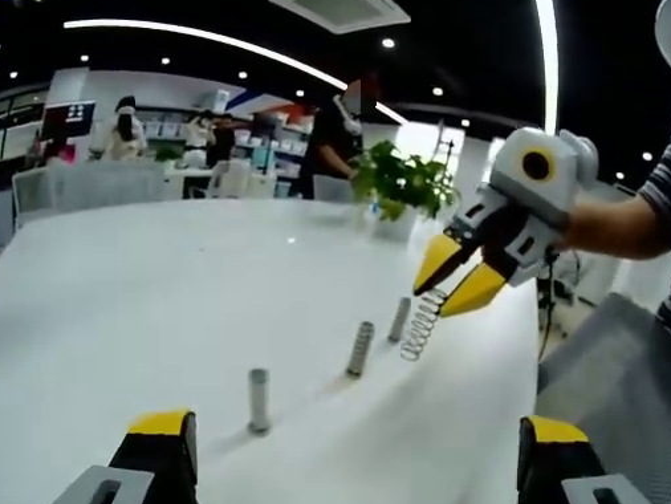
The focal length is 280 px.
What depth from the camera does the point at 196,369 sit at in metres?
0.218

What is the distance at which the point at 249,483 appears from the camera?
127 mm

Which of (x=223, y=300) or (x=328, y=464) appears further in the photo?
(x=223, y=300)

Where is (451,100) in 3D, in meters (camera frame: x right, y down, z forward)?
(1.813, -2.587, 3.886)

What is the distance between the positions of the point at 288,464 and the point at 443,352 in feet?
0.788

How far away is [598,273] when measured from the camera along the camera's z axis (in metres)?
2.813

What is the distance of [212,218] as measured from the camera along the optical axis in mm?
790

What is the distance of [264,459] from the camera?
147mm

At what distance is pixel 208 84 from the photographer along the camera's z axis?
3.892 m

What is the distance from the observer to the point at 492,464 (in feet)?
0.500

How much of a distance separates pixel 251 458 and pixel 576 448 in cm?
18.5

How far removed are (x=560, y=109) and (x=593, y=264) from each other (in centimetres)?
230.3

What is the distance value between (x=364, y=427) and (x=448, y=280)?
0.485 m

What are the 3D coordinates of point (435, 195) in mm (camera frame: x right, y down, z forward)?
(325, -193, 878)

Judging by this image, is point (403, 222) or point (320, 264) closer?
point (320, 264)

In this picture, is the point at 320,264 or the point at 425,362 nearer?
the point at 425,362

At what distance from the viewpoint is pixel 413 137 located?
4.881 m
